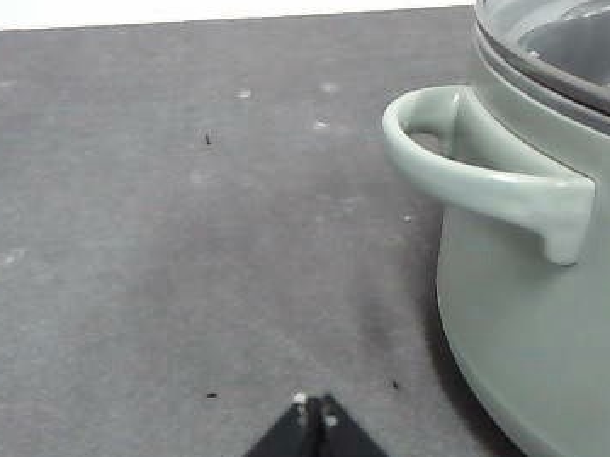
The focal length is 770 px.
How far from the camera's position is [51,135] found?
52.2cm

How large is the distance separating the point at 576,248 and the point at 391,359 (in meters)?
0.133

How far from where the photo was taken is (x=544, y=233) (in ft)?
0.644

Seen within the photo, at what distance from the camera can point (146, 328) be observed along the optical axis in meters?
0.339

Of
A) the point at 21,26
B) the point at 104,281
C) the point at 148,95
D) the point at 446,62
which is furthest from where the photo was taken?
the point at 21,26

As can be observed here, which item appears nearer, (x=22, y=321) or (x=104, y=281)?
(x=22, y=321)

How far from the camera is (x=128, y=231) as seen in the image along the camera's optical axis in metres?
0.411

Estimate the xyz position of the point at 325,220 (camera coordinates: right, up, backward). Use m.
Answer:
(0.011, 0.005, -0.416)

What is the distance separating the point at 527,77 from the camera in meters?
0.210

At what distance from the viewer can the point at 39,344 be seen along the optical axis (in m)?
0.331

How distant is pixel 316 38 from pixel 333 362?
43.2 centimetres

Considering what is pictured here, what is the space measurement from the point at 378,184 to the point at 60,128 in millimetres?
227

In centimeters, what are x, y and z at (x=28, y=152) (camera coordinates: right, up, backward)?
(-17.6, 4.8, -49.9)

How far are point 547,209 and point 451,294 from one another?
0.303 feet

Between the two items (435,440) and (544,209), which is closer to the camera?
(544,209)

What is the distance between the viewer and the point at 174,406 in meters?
0.296

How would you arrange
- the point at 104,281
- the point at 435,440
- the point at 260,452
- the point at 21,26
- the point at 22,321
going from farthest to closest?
1. the point at 21,26
2. the point at 104,281
3. the point at 22,321
4. the point at 435,440
5. the point at 260,452

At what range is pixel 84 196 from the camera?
446mm

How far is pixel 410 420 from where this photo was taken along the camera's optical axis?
0.287 meters

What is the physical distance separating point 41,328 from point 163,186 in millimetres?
138

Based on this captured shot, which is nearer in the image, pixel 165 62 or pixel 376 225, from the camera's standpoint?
pixel 376 225

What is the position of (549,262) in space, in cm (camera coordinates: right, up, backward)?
(6.6, -0.9, -20.7)
